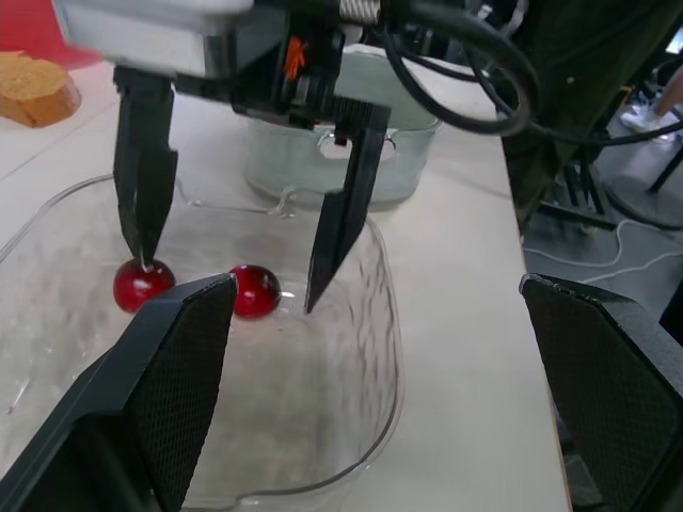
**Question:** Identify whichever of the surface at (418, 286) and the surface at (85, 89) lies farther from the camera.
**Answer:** The surface at (85, 89)

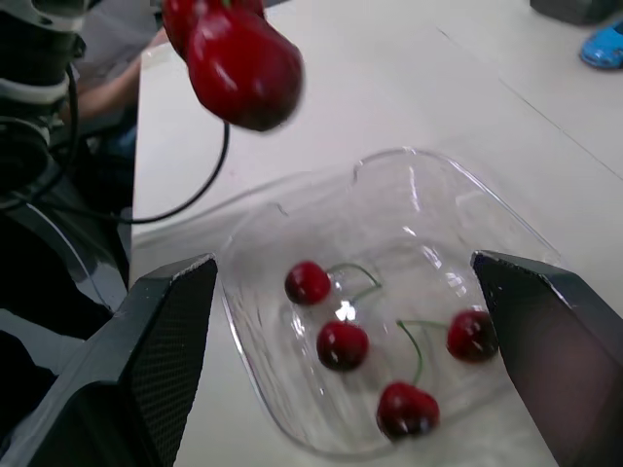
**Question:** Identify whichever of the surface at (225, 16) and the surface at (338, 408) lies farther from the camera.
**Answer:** The surface at (338, 408)

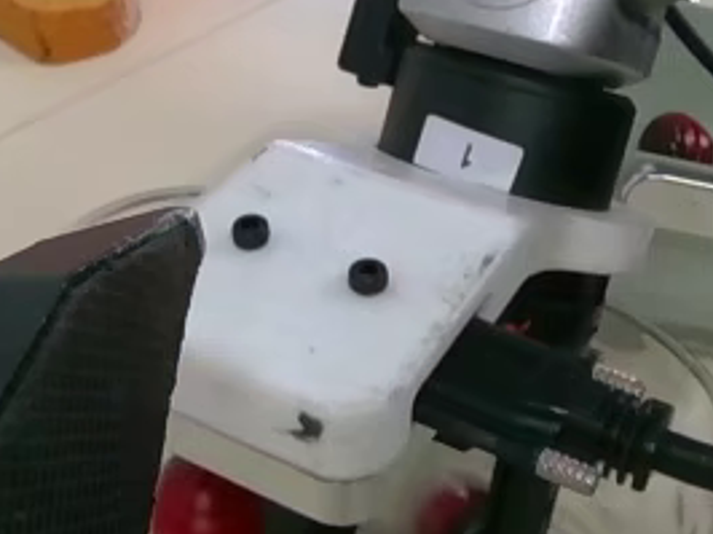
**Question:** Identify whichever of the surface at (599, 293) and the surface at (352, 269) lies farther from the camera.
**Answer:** The surface at (599, 293)

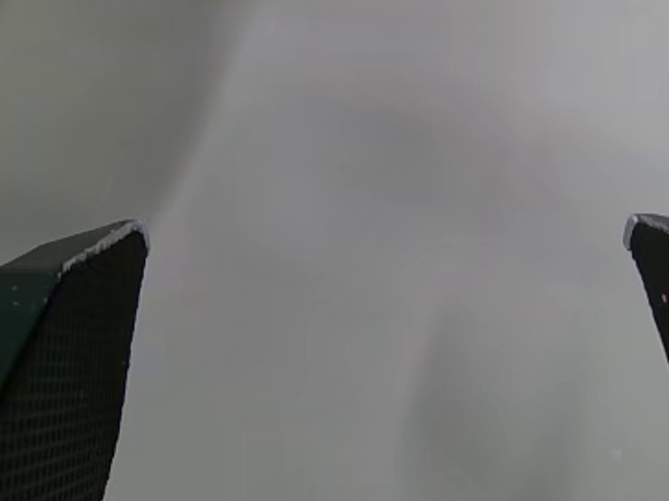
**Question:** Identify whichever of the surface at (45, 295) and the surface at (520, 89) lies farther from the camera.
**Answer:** The surface at (520, 89)

